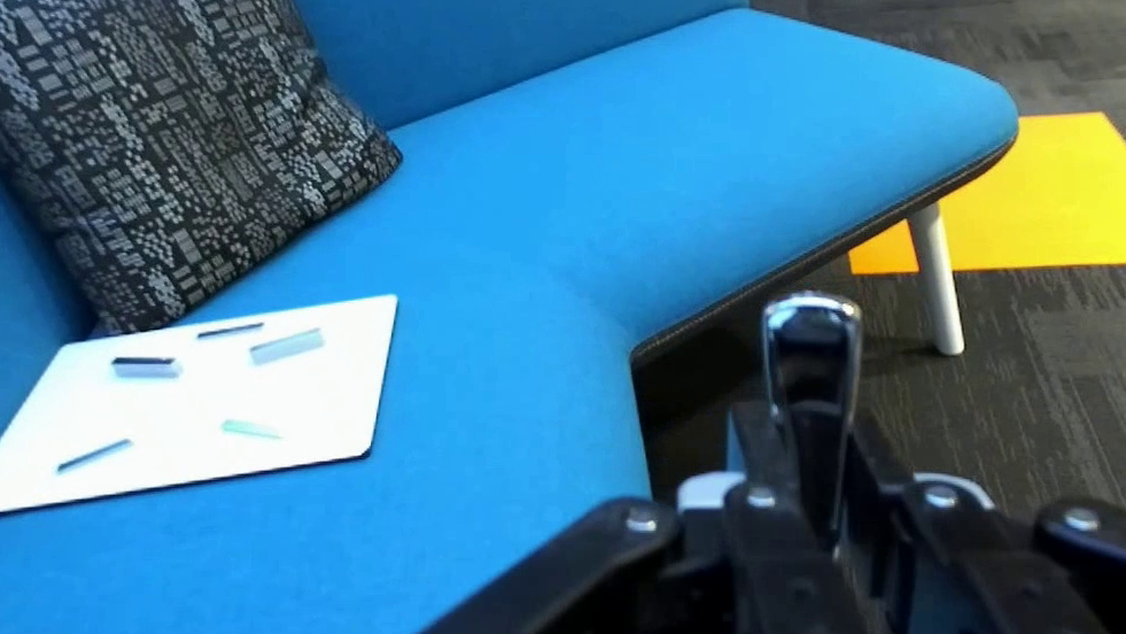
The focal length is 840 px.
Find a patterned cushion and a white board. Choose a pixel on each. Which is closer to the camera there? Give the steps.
Patterned cushion: pixel (150, 124), depth ≈ 77.3 cm
White board: pixel (202, 399), depth ≈ 68.7 cm
Comparison: 68.7 < 77.3
Closer: white board
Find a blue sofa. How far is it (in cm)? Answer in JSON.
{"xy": [525, 411], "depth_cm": 64.5}
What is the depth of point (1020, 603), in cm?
9.6
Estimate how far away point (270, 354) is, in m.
0.721
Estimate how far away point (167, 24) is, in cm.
78.8
